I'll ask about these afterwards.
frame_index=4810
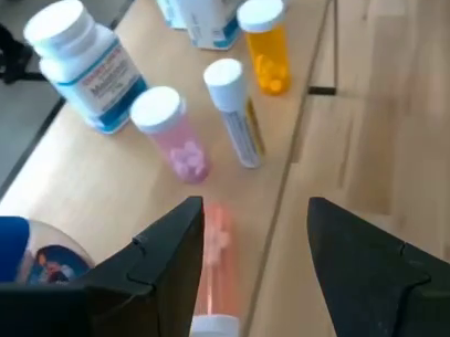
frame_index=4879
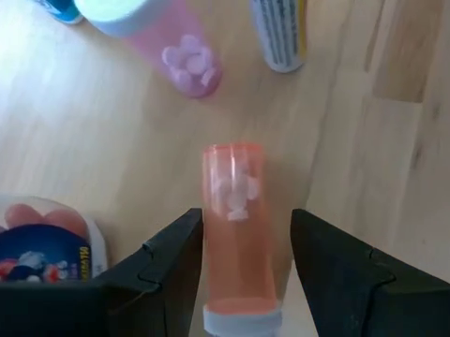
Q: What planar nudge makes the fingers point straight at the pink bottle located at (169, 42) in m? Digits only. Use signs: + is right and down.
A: (-0.028, -0.061)
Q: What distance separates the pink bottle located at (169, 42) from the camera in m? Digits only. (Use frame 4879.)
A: 0.094
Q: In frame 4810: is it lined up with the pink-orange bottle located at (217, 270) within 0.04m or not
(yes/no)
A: no
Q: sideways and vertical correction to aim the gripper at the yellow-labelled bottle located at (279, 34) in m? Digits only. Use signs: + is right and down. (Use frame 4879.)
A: (0.007, -0.063)
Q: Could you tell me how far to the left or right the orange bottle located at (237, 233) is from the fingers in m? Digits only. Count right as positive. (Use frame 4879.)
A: -0.006
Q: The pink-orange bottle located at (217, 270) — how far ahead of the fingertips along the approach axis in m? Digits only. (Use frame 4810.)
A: 0.057
